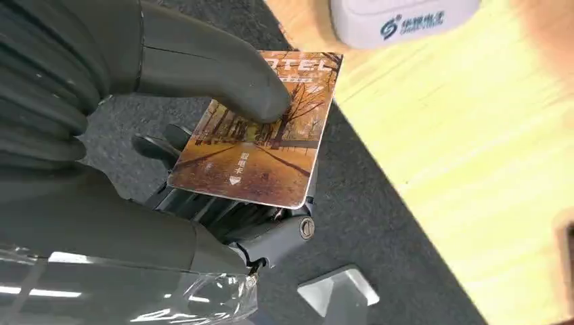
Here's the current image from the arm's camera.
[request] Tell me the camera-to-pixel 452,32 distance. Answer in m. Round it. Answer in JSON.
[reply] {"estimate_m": 0.20}
